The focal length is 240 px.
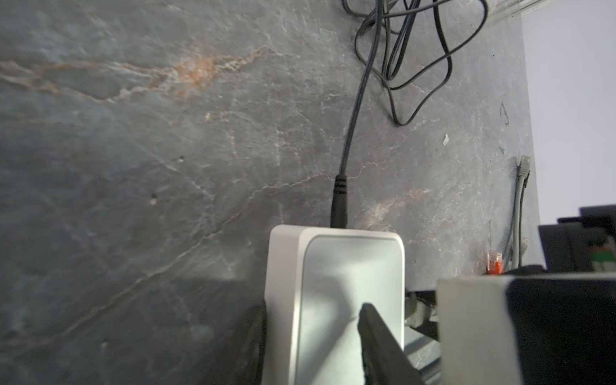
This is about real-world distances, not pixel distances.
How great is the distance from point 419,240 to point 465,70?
209mm

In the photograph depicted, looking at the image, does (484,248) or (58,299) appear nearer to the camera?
(58,299)

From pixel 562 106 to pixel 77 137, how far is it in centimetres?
81.9

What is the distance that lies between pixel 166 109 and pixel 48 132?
0.030m

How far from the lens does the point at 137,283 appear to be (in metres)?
0.077

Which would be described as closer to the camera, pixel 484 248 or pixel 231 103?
pixel 231 103

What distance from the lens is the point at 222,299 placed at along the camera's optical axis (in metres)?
0.093

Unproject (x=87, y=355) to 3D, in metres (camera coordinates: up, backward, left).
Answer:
(-0.042, -0.069, 0.061)

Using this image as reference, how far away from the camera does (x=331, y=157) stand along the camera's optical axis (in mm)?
132

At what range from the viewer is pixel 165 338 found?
0.266 feet

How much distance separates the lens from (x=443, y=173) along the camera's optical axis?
0.220m

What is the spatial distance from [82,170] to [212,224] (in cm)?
4.0

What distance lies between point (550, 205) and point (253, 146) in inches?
29.56

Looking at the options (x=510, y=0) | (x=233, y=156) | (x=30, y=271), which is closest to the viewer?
(x=30, y=271)

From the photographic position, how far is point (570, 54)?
0.528 metres

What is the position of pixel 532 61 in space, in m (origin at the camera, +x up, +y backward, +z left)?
(0.300, -0.577, -0.545)

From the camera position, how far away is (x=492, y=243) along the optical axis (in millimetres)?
299

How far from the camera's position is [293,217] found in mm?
115

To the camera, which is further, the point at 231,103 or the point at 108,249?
the point at 231,103

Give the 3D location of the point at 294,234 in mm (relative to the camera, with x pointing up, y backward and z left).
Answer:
(-15, -93, 5)

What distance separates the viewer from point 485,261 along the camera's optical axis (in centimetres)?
27.9

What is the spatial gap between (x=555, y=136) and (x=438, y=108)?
56.2cm

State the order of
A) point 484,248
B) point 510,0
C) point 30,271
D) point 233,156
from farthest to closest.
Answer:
1. point 510,0
2. point 484,248
3. point 233,156
4. point 30,271
